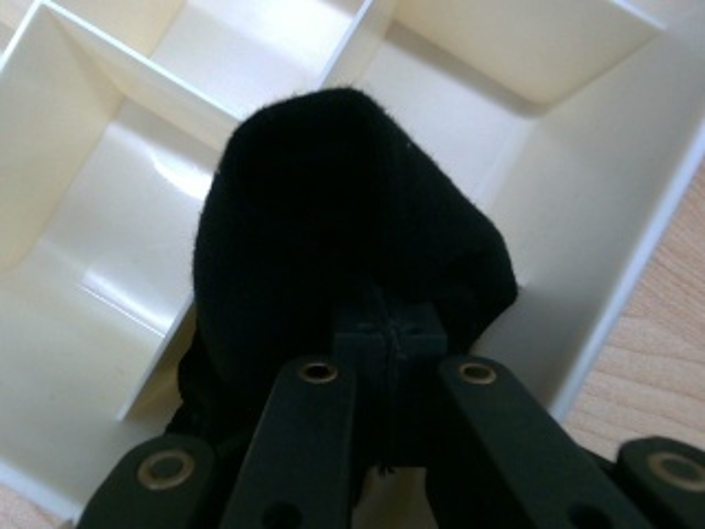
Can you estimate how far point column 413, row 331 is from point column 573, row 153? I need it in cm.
Somewhere around 7.0 centimeters.
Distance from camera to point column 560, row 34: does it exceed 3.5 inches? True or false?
true
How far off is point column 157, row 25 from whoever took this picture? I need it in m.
It's 0.133 meters away.
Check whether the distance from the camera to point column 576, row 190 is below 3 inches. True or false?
false
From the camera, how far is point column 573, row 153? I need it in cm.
About 11.7 centimeters from the camera.
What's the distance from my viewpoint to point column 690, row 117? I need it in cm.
Approximately 7.9 centimeters.
